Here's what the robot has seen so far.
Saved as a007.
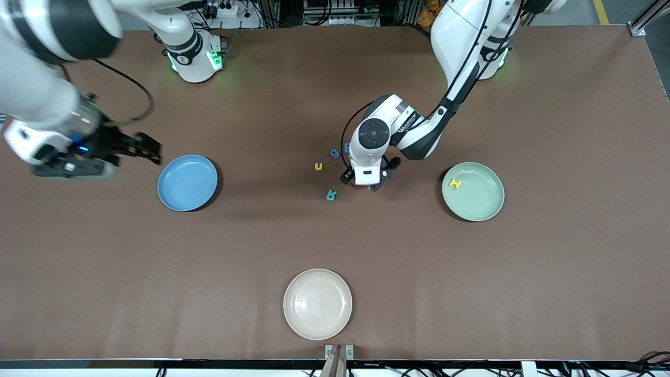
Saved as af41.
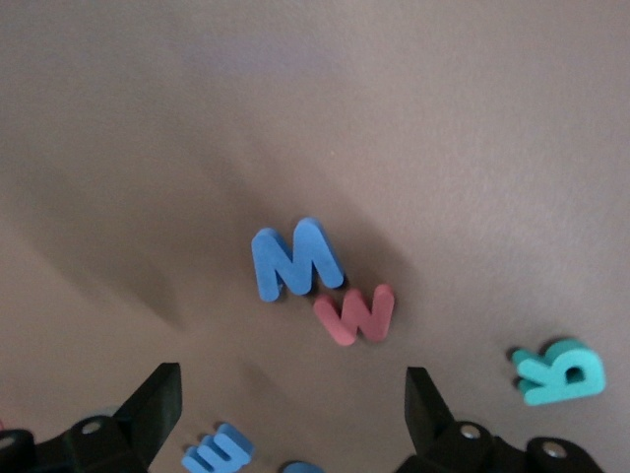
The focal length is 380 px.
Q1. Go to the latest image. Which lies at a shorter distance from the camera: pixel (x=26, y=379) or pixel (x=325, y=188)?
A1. Pixel (x=325, y=188)

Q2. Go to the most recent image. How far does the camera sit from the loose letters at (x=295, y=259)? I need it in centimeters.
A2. 16.5 centimeters

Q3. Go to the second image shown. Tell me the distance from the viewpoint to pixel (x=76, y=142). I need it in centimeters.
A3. 16.5 centimeters

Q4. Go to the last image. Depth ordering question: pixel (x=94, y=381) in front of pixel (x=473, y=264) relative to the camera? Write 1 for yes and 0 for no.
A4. 0

